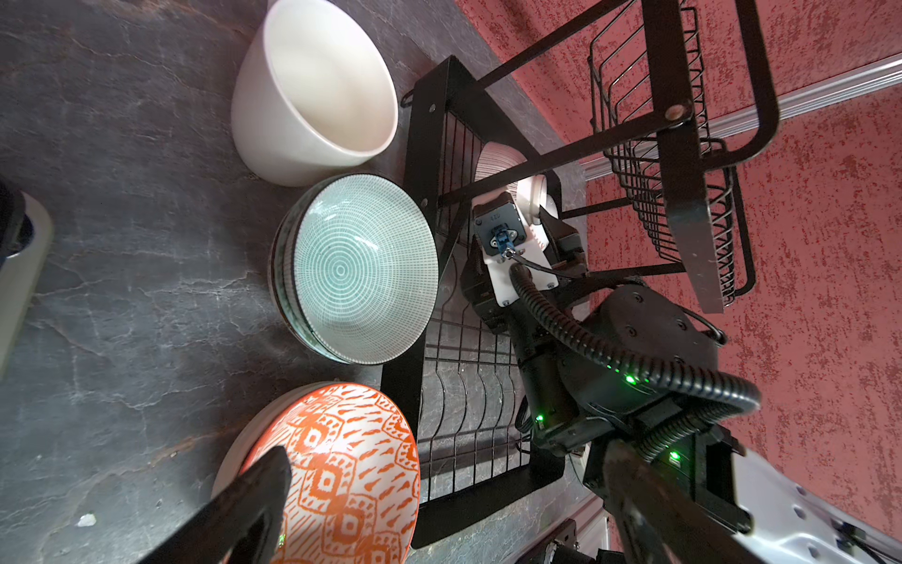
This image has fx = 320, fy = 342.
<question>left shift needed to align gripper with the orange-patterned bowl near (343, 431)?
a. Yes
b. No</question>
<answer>a.</answer>
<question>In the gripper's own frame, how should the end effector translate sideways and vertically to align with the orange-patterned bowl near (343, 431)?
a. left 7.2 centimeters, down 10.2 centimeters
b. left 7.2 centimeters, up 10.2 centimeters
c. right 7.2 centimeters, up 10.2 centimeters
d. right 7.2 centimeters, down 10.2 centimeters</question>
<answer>a.</answer>
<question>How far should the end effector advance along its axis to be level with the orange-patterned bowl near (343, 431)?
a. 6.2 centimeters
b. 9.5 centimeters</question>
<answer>b.</answer>
